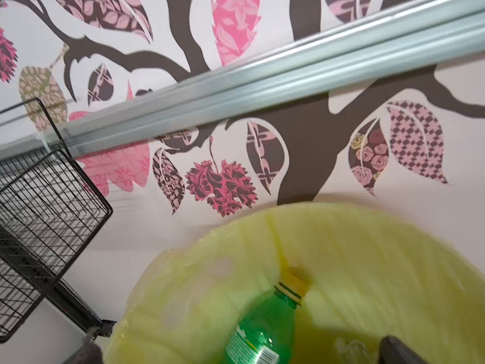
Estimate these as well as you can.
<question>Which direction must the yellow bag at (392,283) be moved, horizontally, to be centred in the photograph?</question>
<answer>left</answer>
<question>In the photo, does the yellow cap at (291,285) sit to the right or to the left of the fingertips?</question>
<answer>right</answer>
